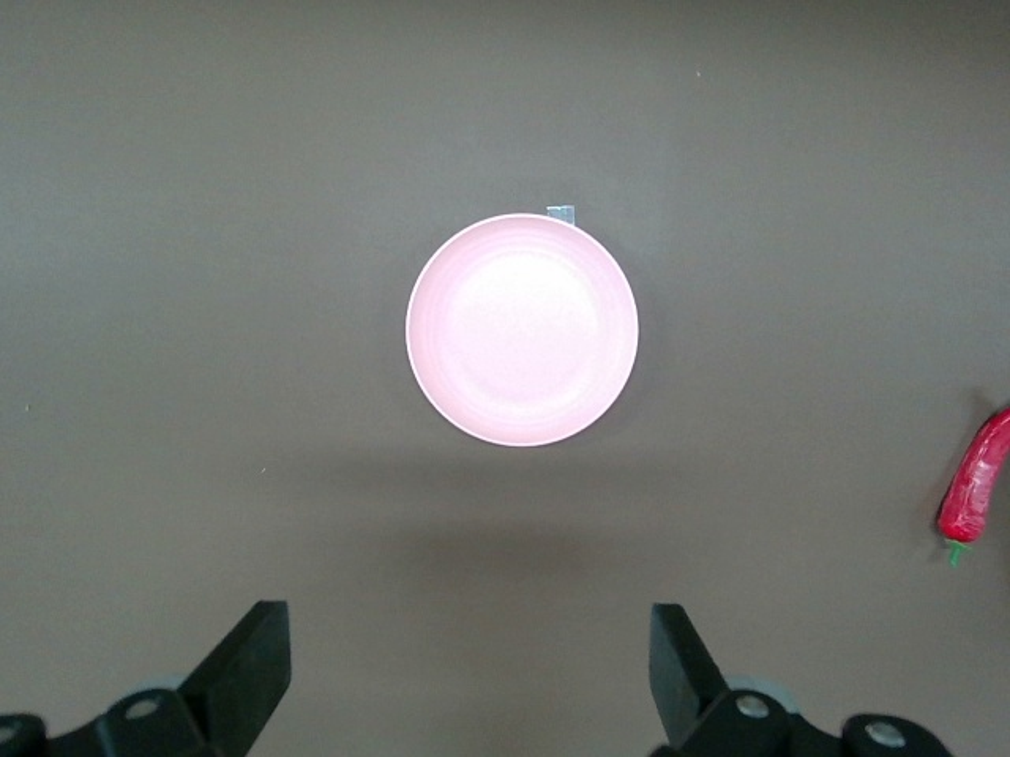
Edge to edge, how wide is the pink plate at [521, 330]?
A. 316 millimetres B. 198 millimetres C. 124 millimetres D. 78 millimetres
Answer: B. 198 millimetres
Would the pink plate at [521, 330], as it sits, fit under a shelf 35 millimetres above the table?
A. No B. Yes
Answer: B. Yes
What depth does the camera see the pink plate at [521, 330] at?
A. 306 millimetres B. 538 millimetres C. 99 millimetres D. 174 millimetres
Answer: B. 538 millimetres
